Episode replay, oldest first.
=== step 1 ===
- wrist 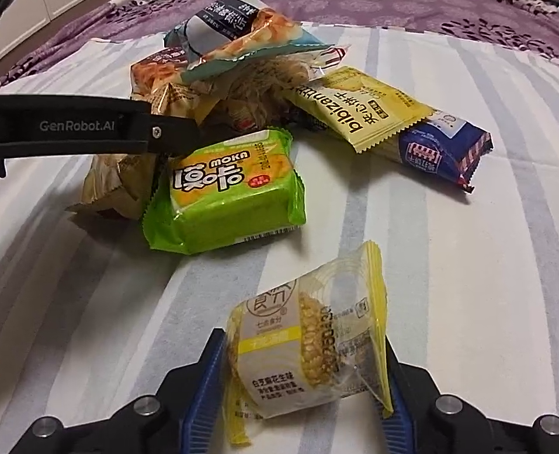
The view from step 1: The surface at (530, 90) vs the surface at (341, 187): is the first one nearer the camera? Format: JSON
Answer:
{"answer": false}
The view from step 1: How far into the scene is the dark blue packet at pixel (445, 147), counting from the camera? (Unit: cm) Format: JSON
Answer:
{"answer_cm": 16.9}
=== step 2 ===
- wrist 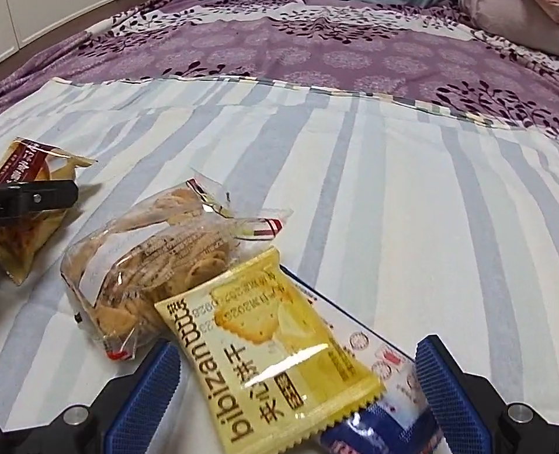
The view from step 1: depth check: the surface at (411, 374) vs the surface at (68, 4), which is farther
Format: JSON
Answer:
{"answer": "surface at (68, 4)"}
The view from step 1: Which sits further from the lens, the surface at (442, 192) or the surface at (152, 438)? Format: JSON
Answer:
{"answer": "surface at (442, 192)"}
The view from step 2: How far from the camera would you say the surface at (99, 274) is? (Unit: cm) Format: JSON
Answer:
{"answer_cm": 12.8}
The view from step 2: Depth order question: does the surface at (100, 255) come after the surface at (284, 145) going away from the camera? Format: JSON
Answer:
{"answer": false}
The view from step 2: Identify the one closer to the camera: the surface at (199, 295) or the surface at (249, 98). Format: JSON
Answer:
{"answer": "surface at (199, 295)"}
